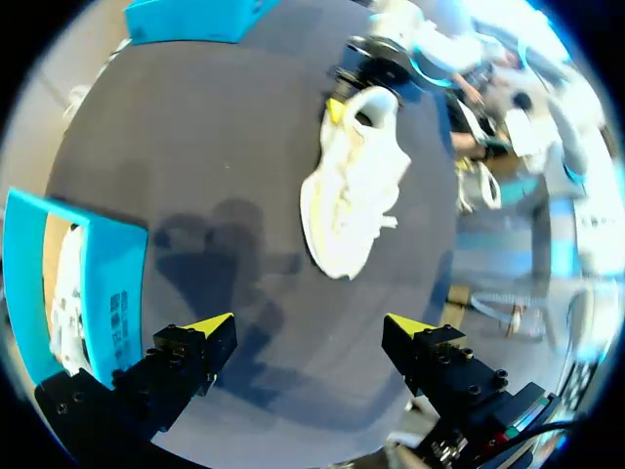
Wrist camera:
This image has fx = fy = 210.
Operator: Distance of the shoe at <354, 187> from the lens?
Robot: 23.8 cm.
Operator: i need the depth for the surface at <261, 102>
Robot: 28.8 cm.
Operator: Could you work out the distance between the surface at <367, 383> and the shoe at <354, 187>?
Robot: 39.9 cm.
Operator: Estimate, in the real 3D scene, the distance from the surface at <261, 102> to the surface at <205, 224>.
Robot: 22.2 cm.
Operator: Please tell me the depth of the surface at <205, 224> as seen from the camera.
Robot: 26.1 cm.
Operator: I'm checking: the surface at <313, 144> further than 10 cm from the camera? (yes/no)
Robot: Yes.
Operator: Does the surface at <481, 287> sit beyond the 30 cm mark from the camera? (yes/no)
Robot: Yes.
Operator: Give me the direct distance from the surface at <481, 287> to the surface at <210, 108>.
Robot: 103.5 cm.
